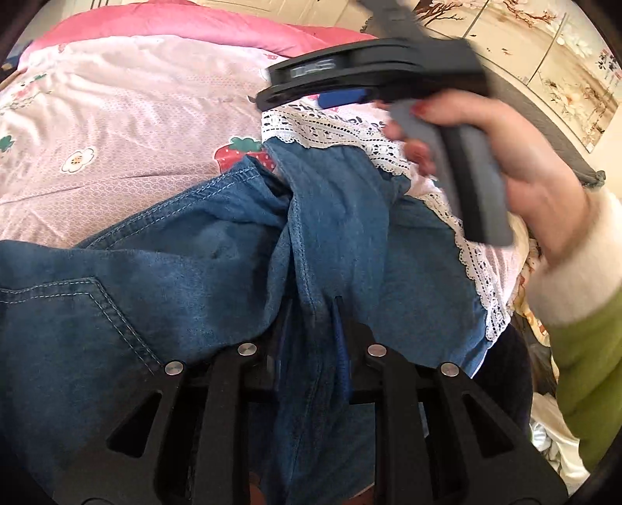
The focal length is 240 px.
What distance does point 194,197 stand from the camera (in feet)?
0.365

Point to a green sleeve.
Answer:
(583,368)

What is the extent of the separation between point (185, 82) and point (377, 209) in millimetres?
302

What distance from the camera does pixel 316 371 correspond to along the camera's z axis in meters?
0.100

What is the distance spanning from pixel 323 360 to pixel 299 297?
3.3 centimetres

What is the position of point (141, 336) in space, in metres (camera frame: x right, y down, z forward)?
(-0.068, 0.036, 0.074)

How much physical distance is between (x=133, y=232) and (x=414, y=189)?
0.294m

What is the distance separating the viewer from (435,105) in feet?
0.329

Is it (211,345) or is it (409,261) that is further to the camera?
(409,261)

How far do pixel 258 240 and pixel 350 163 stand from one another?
0.372 ft

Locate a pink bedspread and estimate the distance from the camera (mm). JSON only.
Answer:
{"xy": [128, 128], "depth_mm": 151}

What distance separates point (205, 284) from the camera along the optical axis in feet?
0.305

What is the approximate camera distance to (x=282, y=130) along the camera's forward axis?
0.217 metres

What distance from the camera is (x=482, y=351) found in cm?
18.1

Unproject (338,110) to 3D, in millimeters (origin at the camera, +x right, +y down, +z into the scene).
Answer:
(49, -239, 366)

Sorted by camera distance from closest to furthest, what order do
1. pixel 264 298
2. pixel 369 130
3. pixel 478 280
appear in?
pixel 264 298
pixel 478 280
pixel 369 130

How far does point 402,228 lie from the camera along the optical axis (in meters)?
0.210

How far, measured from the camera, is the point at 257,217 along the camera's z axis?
0.132m

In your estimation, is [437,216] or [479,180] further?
[437,216]
